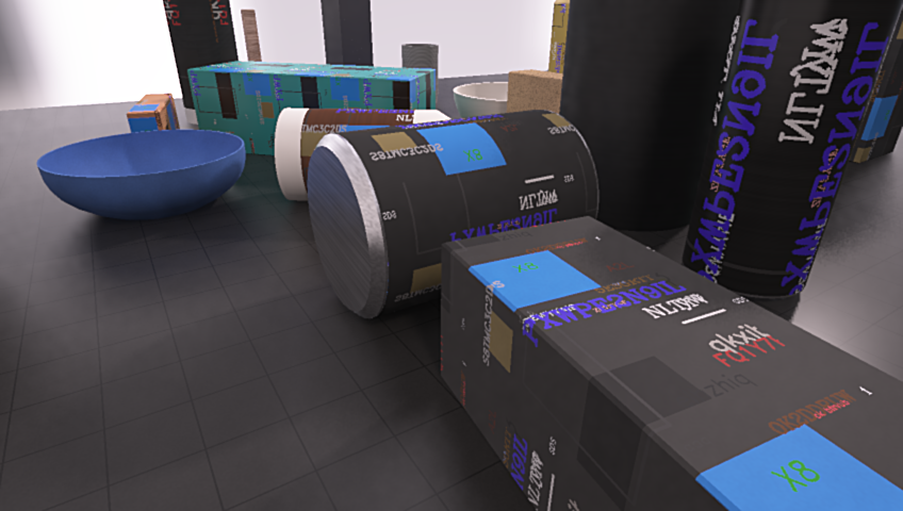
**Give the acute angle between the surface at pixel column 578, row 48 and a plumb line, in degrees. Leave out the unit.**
0

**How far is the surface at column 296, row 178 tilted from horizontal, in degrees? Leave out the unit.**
76

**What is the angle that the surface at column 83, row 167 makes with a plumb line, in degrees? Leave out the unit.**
25

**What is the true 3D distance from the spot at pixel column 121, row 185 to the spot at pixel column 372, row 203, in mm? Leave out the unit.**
179

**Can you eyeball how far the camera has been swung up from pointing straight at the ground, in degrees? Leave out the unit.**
64

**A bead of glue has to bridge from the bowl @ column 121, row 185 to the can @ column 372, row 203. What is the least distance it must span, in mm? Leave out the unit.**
102

